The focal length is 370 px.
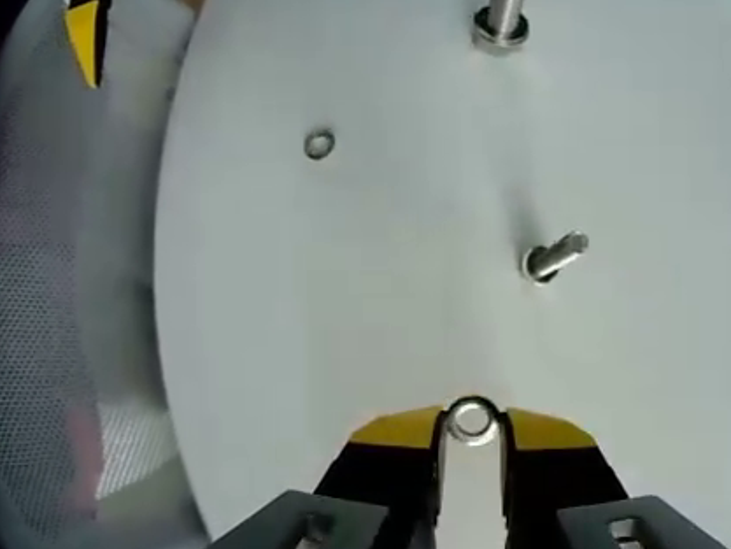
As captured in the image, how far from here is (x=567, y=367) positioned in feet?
0.53

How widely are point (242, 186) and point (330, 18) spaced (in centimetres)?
13.6

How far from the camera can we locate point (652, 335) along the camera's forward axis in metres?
0.15

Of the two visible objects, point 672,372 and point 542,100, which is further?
point 542,100

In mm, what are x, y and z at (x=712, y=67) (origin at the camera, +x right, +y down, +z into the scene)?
(264, -167, 161)

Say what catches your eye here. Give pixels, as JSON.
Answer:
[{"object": "washer", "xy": [474, 420]}]

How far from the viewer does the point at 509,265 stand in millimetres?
175

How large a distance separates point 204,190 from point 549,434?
0.725 ft

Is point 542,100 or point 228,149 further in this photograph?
point 228,149

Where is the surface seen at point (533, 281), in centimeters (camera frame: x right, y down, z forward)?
(8.2, 0.4, 16.9)

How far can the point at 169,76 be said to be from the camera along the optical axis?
0.25m

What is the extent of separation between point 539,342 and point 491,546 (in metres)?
0.12

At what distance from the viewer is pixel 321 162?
20.2 cm

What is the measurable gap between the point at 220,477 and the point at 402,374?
133mm

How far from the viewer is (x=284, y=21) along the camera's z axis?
22.9cm

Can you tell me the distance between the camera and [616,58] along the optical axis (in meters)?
0.18

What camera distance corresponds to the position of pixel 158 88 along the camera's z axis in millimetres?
240
